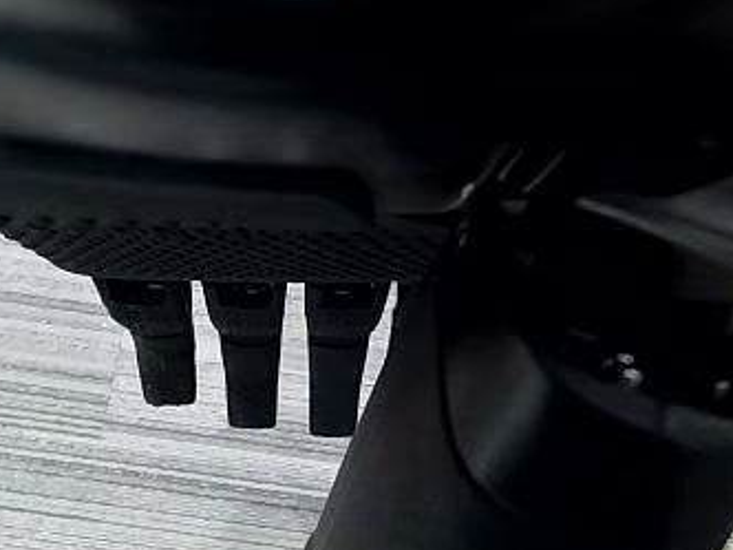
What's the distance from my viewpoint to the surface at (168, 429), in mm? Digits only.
493

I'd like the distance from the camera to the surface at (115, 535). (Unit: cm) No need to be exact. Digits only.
46

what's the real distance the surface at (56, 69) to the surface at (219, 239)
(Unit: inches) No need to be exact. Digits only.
1

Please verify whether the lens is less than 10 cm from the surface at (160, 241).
Yes

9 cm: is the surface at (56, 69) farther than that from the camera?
No

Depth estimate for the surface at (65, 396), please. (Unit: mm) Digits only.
494

